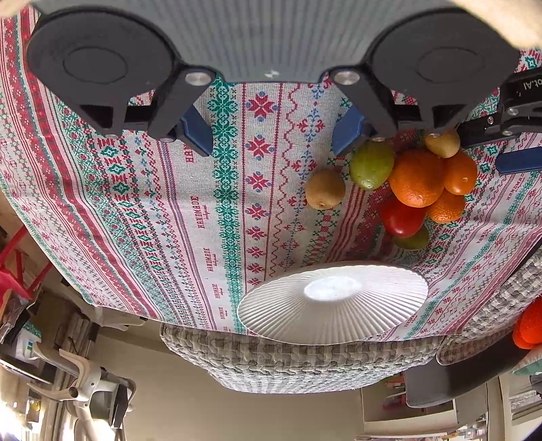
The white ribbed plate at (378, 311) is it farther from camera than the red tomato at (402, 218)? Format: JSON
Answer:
{"answer": true}
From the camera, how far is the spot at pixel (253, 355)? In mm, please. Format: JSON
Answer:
{"answer_mm": 400}
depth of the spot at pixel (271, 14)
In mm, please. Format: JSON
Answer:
{"answer_mm": 37}
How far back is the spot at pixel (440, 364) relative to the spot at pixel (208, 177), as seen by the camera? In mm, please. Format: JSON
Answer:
{"answer_mm": 227}
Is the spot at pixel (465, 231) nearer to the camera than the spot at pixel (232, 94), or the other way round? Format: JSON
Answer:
{"answer": "spot at pixel (232, 94)"}
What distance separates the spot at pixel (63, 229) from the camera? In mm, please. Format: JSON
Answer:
{"answer_mm": 230}
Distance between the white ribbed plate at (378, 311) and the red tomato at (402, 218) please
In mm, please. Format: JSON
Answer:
{"answer_mm": 169}
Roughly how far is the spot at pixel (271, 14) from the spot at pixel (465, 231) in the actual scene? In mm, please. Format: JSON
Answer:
{"answer_mm": 274}
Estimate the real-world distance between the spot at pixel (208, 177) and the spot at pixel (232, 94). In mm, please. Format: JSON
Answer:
{"answer_mm": 66}
